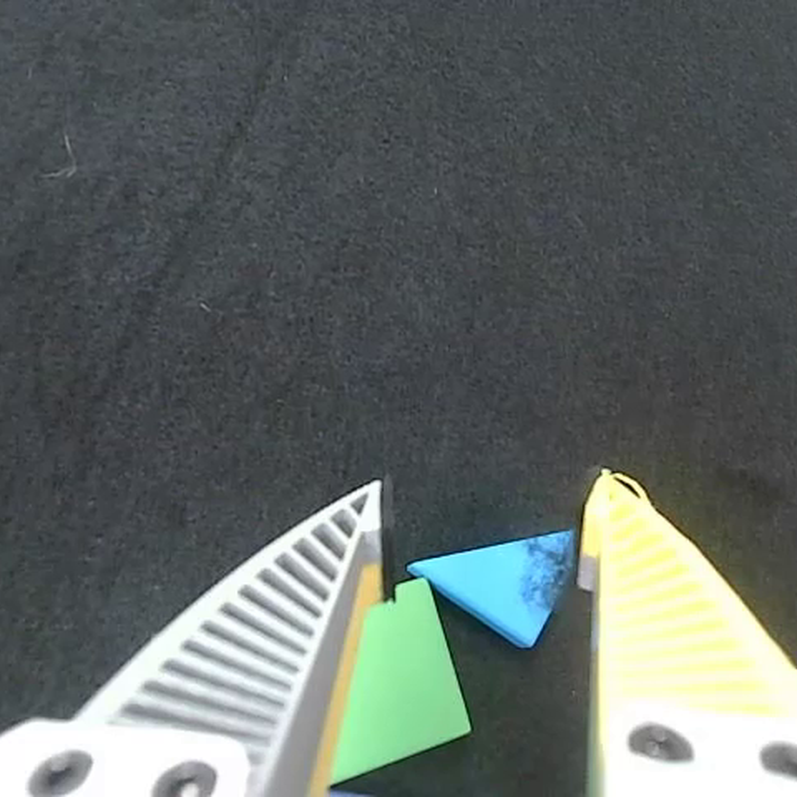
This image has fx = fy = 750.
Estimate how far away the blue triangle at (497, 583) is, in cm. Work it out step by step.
Actual size ~ 2.3 cm
Edges: (490, 545), (510, 642)
Size in pixels = sqrt((510 - 490)**2 + (642 - 545)**2) = 99 px
Distance from the camera = focal length * actual size / size in pixels = 750 * 2.3 / 99 = 17.4 cm
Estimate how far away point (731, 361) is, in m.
0.223
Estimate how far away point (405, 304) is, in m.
0.207
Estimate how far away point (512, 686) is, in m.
0.179
